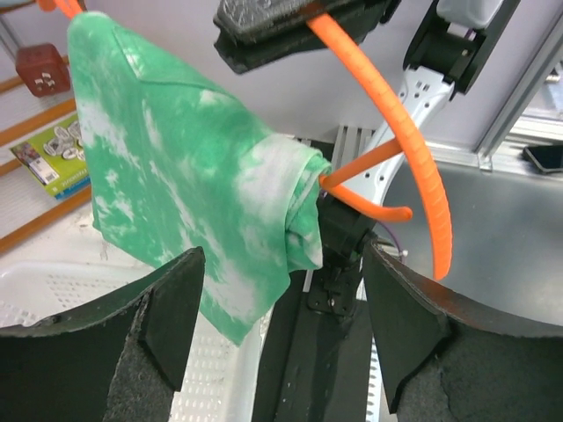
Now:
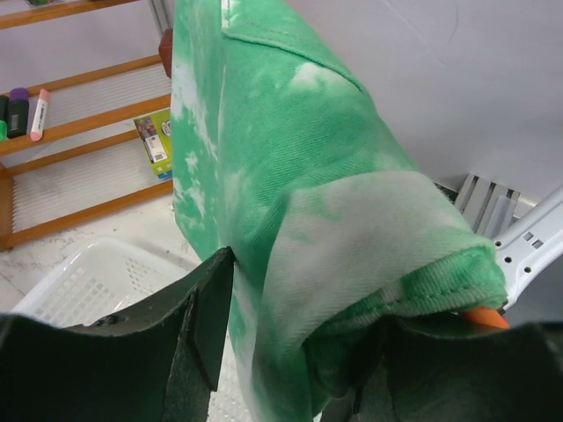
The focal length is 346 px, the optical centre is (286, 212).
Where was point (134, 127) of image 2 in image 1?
[13, 157]
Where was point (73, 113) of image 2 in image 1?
out of view
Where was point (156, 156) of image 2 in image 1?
[47, 178]
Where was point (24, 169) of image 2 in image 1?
out of view
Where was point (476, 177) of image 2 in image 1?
[345, 127]
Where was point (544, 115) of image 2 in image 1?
[375, 64]
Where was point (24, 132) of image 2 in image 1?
out of view
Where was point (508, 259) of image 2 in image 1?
[367, 175]
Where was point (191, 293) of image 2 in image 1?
on the gripper
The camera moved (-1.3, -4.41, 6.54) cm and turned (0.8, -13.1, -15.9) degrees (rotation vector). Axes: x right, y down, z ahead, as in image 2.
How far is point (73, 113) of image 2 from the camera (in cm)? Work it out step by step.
In image 1: out of view, so can't triangulate
Depth by eye ≈ 52.6 cm
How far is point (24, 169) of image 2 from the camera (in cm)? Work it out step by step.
In image 1: out of view, so can't triangulate
Depth by eye ≈ 64.9 cm
